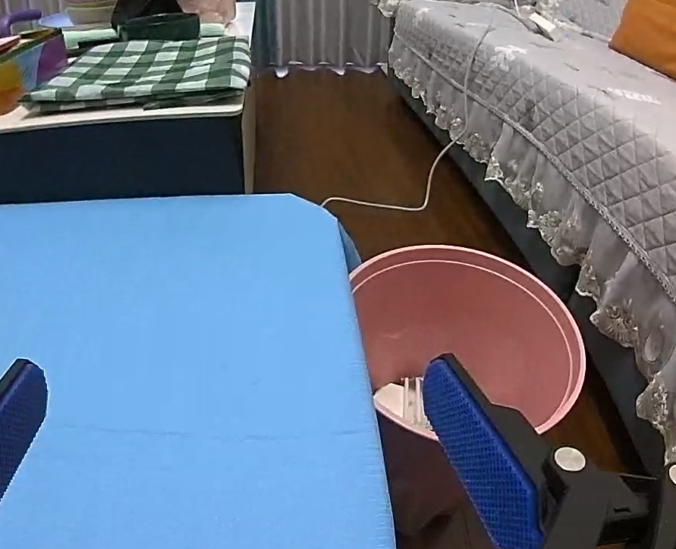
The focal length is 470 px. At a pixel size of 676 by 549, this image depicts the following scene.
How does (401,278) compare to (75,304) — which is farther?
(401,278)

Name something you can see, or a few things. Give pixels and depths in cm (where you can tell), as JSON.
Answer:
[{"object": "pink bin", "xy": [469, 314], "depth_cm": 52.8}, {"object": "white cable", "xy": [413, 210]}, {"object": "blue cloth", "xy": [120, 285], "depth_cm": 36.8}, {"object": "grey sofa", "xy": [649, 133]}]

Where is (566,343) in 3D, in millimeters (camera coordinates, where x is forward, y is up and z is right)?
(421, -71, 230)

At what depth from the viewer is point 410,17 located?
1.397 metres

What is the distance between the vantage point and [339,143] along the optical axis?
141.5cm

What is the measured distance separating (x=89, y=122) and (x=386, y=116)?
4.506ft

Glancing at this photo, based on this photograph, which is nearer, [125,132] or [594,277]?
[125,132]

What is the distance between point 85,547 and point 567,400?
364 millimetres

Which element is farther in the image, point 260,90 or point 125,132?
point 260,90

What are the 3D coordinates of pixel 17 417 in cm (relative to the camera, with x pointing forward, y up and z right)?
(8.0, -3.3, -6.7)

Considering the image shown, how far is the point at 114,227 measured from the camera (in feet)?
1.418

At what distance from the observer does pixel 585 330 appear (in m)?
0.697

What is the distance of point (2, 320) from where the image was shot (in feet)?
1.039

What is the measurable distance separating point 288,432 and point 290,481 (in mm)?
35

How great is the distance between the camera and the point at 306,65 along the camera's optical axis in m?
2.169

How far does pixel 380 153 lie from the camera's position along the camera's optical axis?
1.361m

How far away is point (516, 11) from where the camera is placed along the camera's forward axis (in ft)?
4.807

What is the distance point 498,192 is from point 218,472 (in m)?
0.880
